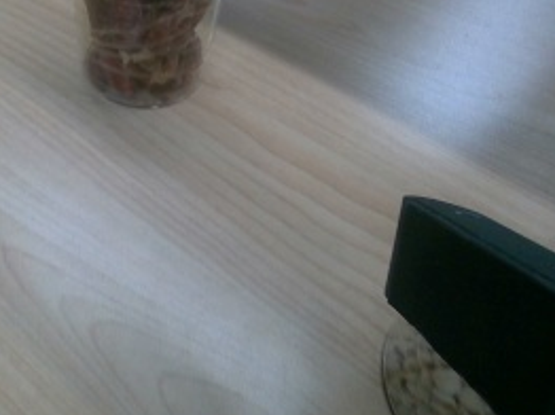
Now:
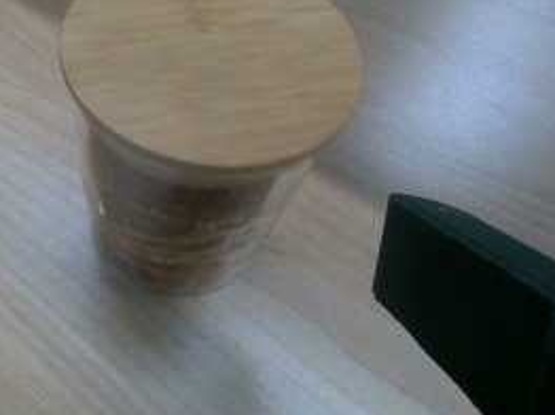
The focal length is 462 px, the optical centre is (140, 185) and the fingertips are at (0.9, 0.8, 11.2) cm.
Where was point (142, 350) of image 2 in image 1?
[117, 140]
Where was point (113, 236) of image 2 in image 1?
[95, 44]
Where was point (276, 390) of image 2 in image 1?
[209, 163]
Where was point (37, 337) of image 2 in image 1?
[40, 130]
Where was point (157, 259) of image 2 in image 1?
[125, 57]
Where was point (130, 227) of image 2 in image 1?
[105, 26]
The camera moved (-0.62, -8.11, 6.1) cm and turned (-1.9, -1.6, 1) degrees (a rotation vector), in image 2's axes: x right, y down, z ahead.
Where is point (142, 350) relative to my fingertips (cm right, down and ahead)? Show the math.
Same point in image 1: (117, 140)
Lens distortion: small
With the camera's turn undone = (117, 140) rotated by (1.9, 1.6, -1) degrees = (129, 125)
Shift in y = 125 − 350 = -225 px
Pixels from centre = 125 − 185 = -60 px
Depth = (focal length × move down − pixels from centre × move ahead) / shift = (462 × (-8.11) − (-60) × 6.1) / (-225) = (-3746.82 − (-366)) / (-225) = -3380.82 / (-225) = 15.0 cm
Right of the camera = (x − centre x) × depth / focal length = (142 − 140) × 15.0 / 462 = 0.1 cm
Down from the camera = (y − centre y) × depth / focal length = (350 − 185) × 15.0 / 462 = 5.4 cm
From the fingertips = (right, down, depth) − fingertips = (0.1, 5.4, 15.0) − (0.9, 0.8, 11.2) = (-0.8, 4.6, 3.8) cm
Is that point where the fingertips would close? no
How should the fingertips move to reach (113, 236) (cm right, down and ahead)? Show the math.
Same point in image 1: (95, 44)
Lens distortion: small
With the camera's turn undone = (95, 44) rotated by (1.9, 1.6, -1) degrees = (105, 28)
Shift in y = 28 − 236 = -208 px
Pixels from centre = 28 − 185 = -157 px
Depth = (focal length × move down − pixels from centre × move ahead) / shift = (462 × (-8.11) − (-157) × 6.1) / (-208) = (-3746.82 − (-957.7)) / (-208) = -2789.12 / (-208) = 13.4 cm
Right of the camera = (x − centre x) × depth / focal length = (113 − 140) × 13.4 / 462 = -0.8 cm
Down from the camera = (y − centre y) × depth / focal length = (236 − 185) × 13.4 / 462 = 1.5 cm
From the fingertips = (right, down, depth) − fingertips = (-0.8, 1.5, 13.4) − (0.9, 0.8, 11.2) = (-1.7, 0.7, 2.2) cm
Is that point where the fingertips would close? no
